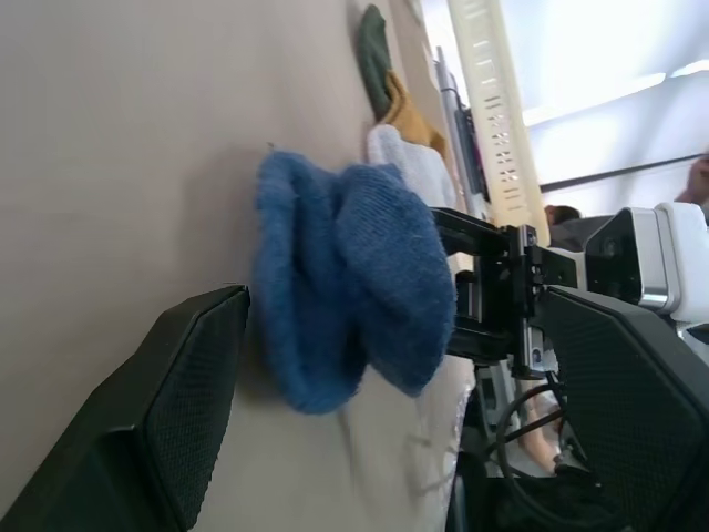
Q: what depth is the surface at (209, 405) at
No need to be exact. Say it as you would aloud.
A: eight centimetres
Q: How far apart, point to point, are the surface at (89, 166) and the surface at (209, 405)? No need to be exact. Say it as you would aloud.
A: five centimetres
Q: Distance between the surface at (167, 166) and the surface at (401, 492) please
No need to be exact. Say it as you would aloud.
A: sixteen centimetres
